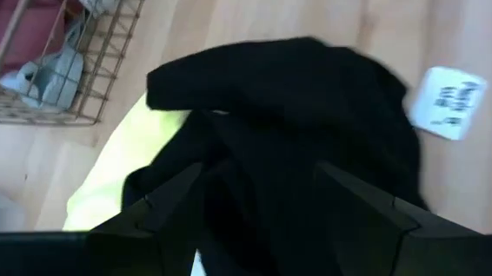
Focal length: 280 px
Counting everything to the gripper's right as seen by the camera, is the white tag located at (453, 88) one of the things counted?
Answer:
yes
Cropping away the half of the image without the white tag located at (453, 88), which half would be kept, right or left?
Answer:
right
